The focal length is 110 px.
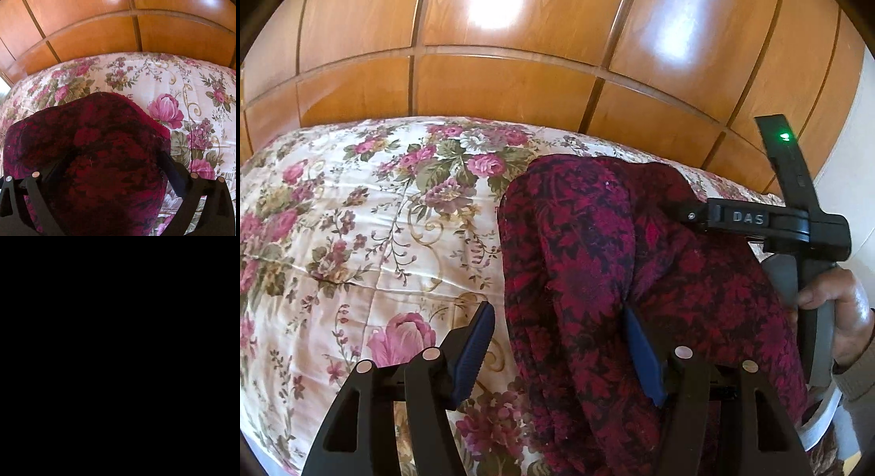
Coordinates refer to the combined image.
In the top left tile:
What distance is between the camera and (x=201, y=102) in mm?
152

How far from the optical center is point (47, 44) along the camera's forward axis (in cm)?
35.9

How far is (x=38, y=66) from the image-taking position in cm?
48.2

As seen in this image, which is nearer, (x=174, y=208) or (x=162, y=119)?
(x=174, y=208)

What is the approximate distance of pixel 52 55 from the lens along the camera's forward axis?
1.370 ft

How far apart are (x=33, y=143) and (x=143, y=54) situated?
0.290 metres

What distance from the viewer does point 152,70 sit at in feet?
0.682

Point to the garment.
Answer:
(97,138)

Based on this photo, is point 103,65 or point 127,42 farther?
point 127,42

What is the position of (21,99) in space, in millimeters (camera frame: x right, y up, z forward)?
(-375, 77, 314)

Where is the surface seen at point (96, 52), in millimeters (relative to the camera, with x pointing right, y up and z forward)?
(-81, 258, 385)

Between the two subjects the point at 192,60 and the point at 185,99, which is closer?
the point at 185,99

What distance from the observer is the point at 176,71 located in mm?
195

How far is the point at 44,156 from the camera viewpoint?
0.098 m

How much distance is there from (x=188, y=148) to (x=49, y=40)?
589 mm

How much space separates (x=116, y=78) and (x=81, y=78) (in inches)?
3.64

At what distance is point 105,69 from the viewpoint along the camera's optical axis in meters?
0.243

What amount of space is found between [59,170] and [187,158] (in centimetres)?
14.3
